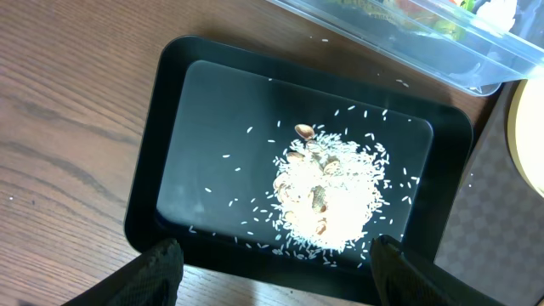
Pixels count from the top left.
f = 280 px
Depth of point (x=302, y=22) from the viewer (inches)? A rough figure will do. Leave out the unit.
Answer: 10
Point (x=38, y=243) is how far from the camera (inches)? A rough figure will do. Leave out the unit.
Answer: 11
For this image, determine the depth of point (x=244, y=229). In inches, please. A rough figure will do. Leave out the unit.
Answer: 11
How much distance lies between point (x=510, y=200) and point (x=38, y=243), point to point (inches)? A rough figure will do. Leave out the unit.
Answer: 19
